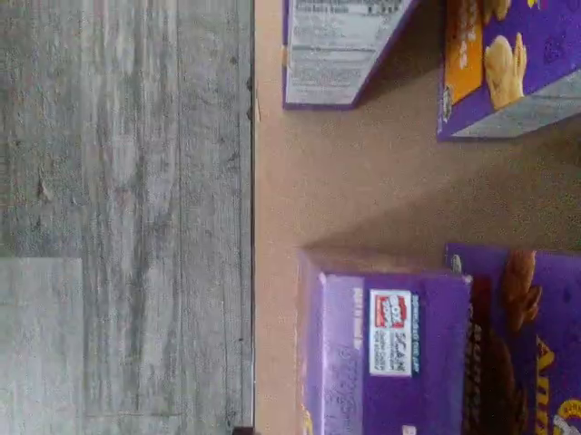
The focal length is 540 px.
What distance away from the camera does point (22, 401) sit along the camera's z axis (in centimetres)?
43.0

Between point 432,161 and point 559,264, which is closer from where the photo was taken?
point 559,264

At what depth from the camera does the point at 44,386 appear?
43.1 centimetres

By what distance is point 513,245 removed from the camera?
37.1 cm

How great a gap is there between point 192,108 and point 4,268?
192 millimetres

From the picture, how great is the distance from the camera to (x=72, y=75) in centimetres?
42.9

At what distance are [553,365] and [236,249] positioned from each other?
0.875 feet

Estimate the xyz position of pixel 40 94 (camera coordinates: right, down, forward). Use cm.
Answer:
(-20.1, -10.3, 42.9)

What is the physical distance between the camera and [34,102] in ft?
1.406

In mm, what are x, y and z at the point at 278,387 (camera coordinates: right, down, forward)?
(-14, 108, 368)

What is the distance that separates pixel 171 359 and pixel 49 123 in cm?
20.7

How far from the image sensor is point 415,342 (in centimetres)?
16.6

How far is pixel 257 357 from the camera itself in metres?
0.369

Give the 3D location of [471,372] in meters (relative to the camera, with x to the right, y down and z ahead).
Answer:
(0.097, 0.081, 0.307)

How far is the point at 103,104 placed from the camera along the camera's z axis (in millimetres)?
431

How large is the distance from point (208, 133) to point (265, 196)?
0.099 m

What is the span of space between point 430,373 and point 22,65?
40.3 cm

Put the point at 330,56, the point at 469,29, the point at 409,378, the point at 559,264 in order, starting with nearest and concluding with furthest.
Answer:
1. the point at 409,378
2. the point at 559,264
3. the point at 330,56
4. the point at 469,29

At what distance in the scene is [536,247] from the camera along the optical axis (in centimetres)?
37.2

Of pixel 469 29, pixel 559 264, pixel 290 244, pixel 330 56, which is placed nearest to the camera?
pixel 559 264

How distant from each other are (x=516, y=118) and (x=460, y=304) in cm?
16.0

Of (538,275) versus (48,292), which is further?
(48,292)
